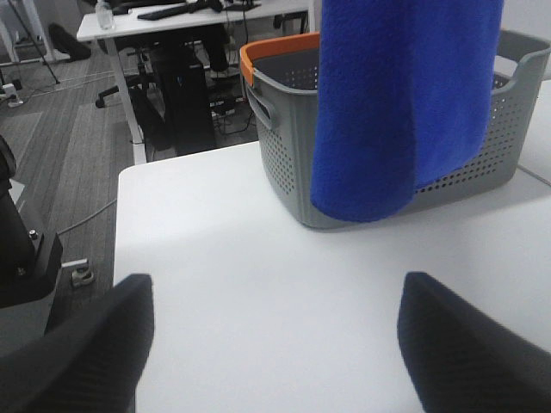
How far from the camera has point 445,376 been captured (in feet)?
0.31

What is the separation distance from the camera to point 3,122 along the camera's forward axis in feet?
8.27

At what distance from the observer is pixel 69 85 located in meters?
2.86

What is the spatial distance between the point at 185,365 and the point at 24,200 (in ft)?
3.50

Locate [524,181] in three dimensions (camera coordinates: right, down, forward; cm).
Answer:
(28.5, -1.1, 49.7)

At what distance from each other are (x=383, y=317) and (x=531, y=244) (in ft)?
0.56

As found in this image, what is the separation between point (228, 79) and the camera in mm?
2425

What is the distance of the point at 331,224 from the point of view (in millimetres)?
465

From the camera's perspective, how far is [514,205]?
469 mm

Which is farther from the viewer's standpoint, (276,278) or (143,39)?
(143,39)

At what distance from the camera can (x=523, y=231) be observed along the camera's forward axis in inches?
17.19

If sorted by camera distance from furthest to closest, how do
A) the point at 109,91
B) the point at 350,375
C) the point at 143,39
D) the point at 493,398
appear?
1. the point at 109,91
2. the point at 143,39
3. the point at 350,375
4. the point at 493,398

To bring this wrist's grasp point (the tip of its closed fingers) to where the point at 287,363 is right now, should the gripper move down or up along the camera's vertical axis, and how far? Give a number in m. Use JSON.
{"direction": "down", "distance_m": 0.108}

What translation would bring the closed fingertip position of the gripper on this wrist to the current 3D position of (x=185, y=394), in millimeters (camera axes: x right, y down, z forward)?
(-71, 128, 221)

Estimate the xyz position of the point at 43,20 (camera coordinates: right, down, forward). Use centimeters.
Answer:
(-153.7, -113.7, 288.1)

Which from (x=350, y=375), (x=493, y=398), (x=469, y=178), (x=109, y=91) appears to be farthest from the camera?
(x=109, y=91)

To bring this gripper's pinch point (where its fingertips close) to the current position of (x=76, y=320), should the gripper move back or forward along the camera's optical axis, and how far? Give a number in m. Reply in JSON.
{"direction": "back", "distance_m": 0.031}

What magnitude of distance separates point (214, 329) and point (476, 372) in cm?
32.9

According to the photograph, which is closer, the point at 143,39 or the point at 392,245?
the point at 392,245

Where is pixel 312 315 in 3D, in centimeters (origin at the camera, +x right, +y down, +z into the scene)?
(3.3, 11.0, 38.3)

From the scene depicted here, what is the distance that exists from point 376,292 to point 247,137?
176.9 cm

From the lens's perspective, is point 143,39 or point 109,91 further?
point 109,91

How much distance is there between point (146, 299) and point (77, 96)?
2.93 metres

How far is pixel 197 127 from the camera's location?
190.9 centimetres

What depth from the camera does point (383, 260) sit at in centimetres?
42.5

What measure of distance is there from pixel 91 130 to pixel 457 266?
2280mm

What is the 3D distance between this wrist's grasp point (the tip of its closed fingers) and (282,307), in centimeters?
28.2
